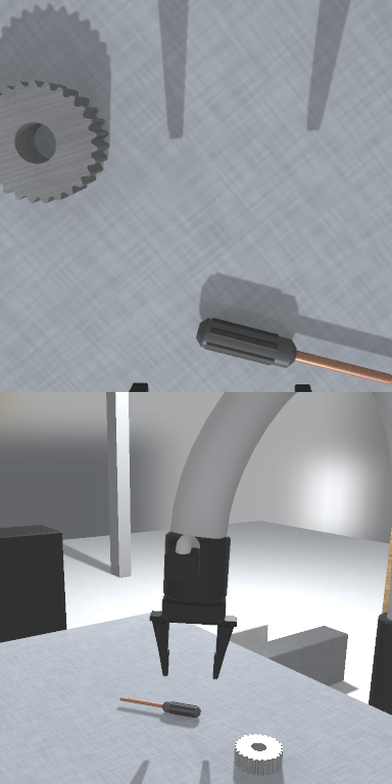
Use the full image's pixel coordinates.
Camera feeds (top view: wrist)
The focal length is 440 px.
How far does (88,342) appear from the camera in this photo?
215mm

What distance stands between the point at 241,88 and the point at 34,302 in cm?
13.7

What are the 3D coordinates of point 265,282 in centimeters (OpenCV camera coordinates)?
(3.2, 4.1, 20.3)

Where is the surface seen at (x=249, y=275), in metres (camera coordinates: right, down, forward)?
(0.025, 0.037, 0.203)

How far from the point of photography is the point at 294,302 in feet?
0.667

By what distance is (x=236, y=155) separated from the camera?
19.4 centimetres

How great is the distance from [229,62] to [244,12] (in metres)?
0.021

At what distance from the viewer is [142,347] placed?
0.214 m

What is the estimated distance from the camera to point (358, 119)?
18.6 cm

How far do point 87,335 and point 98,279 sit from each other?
1.12 inches

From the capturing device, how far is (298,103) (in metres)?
0.187

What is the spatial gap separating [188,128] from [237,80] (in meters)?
0.030

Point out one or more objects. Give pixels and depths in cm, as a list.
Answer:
- screwdriver [276,350]: 19.4 cm
- gear [21,151]: 18.7 cm

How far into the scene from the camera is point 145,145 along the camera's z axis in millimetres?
197

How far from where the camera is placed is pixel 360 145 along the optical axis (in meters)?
0.188
